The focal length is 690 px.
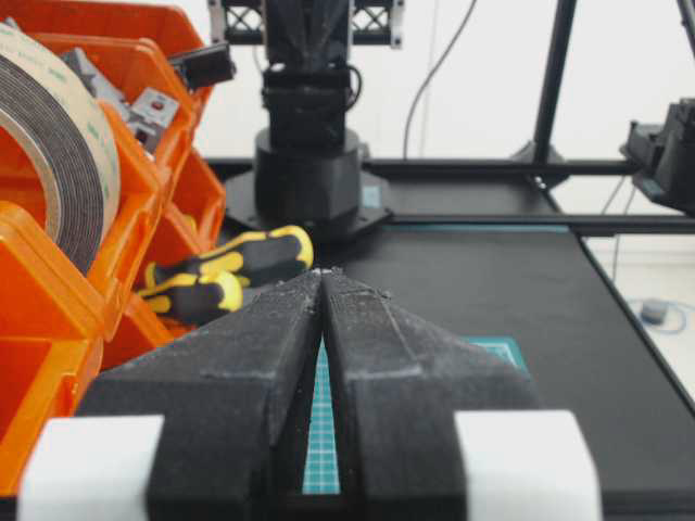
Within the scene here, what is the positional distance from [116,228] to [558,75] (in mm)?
738

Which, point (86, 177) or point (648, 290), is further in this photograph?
point (648, 290)

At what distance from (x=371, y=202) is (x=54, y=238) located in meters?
0.584

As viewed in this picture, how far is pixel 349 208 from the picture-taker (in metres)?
0.794

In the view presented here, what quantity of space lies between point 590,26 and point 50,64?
1678mm

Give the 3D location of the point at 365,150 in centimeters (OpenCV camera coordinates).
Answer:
(4.2, -14.3, 93.1)

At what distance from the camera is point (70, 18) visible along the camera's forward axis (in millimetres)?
463

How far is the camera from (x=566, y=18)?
83.8cm

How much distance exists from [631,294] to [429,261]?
5.323 feet

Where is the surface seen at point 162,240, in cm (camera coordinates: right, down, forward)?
(-10.5, -1.0, 42.3)

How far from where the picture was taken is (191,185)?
501 millimetres

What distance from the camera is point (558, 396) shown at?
10.4 centimetres

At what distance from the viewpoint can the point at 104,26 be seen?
467 millimetres

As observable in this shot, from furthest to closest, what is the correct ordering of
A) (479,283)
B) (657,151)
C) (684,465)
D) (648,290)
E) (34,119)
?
(648,290) → (657,151) → (34,119) → (479,283) → (684,465)

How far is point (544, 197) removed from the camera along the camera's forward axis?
35.22 inches

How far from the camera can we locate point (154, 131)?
367 mm

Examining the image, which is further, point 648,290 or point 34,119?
point 648,290

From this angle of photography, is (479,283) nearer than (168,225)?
Yes

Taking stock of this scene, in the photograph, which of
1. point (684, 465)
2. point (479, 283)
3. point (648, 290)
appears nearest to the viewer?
point (684, 465)

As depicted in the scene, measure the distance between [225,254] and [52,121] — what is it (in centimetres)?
17.4

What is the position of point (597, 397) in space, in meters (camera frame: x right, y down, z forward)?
(0.035, 0.019, 0.091)

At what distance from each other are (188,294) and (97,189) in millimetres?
130

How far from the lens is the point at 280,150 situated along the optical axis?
29.79 inches
